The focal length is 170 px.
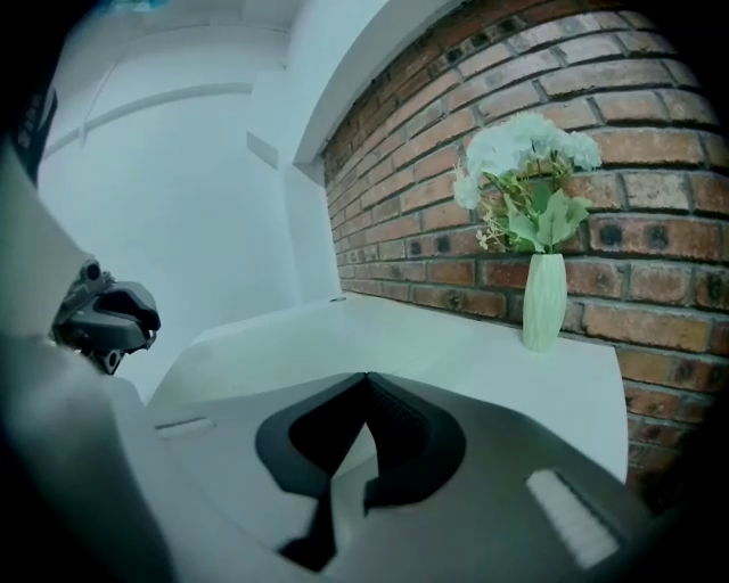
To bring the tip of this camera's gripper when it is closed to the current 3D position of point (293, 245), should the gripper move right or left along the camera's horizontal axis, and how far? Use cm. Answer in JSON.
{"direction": "left", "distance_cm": 33.2}

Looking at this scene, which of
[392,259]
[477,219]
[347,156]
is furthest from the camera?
[347,156]

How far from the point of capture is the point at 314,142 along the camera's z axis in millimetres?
575

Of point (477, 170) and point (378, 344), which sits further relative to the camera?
point (378, 344)

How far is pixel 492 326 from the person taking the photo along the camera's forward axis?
10.20 inches

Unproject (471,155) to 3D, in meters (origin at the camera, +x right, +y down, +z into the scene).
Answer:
(0.108, -0.139, 0.134)

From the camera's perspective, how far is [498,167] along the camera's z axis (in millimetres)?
109

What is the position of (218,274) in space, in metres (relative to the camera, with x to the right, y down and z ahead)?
(-0.722, -0.072, 0.684)

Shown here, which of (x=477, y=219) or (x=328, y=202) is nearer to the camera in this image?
(x=477, y=219)

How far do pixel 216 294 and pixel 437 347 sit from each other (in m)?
0.954

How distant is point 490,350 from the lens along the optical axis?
0.203 metres

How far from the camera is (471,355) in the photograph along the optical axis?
0.665 feet

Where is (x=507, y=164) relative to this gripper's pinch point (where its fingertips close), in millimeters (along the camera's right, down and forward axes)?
(131, -163, -2)

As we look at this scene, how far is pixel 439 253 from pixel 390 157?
0.294m

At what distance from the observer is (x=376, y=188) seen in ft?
1.536

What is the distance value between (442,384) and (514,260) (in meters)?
0.225

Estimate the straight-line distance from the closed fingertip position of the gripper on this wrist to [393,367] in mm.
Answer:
124

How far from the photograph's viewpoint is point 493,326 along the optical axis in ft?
0.847

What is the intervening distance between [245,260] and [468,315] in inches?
36.51

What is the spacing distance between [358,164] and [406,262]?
0.388 meters

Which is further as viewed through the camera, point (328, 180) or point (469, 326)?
point (328, 180)

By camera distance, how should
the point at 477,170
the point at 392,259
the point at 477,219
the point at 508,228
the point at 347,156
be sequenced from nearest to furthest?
the point at 477,170
the point at 508,228
the point at 477,219
the point at 392,259
the point at 347,156

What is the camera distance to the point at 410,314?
392mm

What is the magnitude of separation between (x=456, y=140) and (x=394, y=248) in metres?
0.295

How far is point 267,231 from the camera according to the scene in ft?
2.523

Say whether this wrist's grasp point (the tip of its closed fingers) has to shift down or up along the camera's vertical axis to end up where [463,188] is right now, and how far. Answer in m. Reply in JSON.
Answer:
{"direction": "up", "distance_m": 0.165}

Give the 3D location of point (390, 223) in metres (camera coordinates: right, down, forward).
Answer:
(0.066, -0.184, 0.458)
